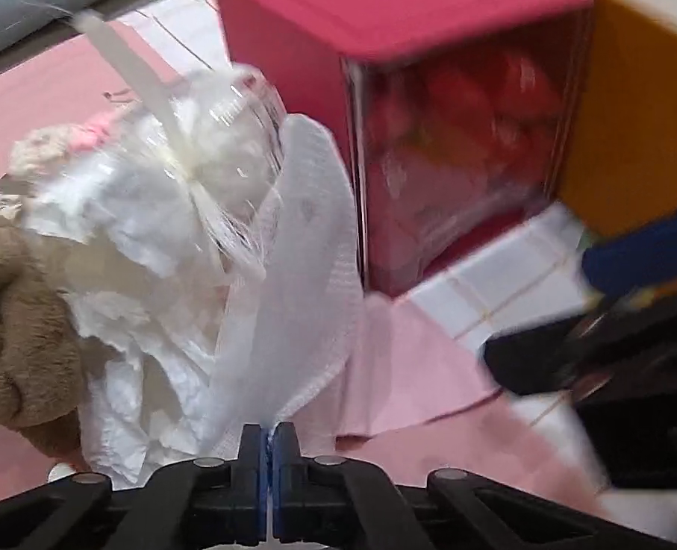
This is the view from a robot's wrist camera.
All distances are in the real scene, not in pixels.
[INFO] the point at 91,283 → the point at 199,54 length: 12 inches
[INFO] estimated depth of the point at 199,54: 16 inches
[INFO] the point at 522,75 / the point at 355,413 distance: 6 inches
